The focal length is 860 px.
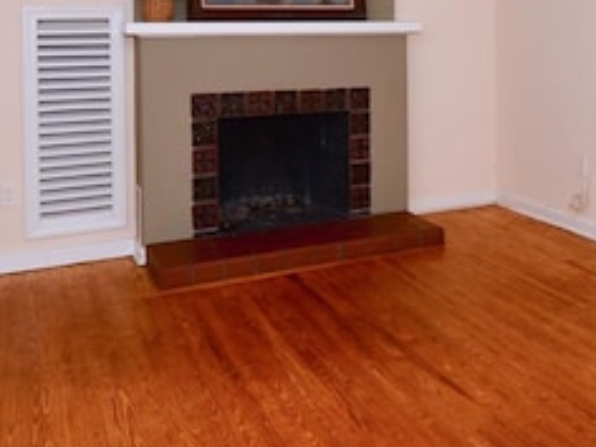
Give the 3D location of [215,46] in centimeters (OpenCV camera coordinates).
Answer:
(-48, -107, 528)

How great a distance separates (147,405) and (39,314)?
1.39m

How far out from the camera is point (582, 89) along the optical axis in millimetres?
5213

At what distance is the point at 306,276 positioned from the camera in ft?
15.9

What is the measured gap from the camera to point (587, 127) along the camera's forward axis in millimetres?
5213

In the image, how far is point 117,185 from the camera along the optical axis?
18.0 feet

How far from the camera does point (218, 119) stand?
539cm

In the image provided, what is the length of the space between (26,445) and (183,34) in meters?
2.70

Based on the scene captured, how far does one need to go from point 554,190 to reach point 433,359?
2.52 m

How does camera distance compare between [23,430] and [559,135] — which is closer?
[23,430]

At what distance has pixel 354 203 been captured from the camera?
5754mm

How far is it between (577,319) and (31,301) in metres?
2.76

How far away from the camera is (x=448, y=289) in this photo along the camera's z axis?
447cm

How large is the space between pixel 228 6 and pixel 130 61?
2.21 ft

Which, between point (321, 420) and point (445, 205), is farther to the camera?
point (445, 205)

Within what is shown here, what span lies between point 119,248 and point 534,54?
9.77ft

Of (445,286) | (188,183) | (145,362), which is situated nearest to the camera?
(145,362)

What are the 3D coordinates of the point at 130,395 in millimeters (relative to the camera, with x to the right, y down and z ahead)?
(-603, 631, 3476)

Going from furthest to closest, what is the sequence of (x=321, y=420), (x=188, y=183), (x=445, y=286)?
(x=188, y=183)
(x=445, y=286)
(x=321, y=420)

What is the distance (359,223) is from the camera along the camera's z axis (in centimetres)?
551

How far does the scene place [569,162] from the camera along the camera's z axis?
17.8 feet

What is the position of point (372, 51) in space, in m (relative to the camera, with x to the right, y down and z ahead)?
(0.50, -1.14, 5.62)

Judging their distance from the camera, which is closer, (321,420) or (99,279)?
(321,420)
